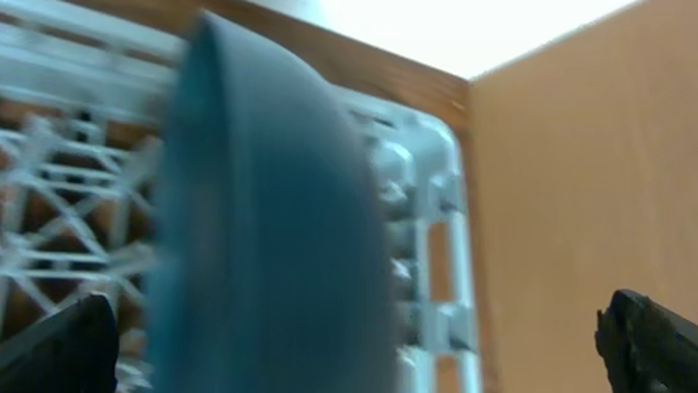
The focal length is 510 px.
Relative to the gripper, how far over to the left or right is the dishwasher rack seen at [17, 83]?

18.2 centimeters to the left.

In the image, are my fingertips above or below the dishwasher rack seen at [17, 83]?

Below.

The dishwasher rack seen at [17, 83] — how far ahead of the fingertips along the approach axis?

About 19.1 centimeters.

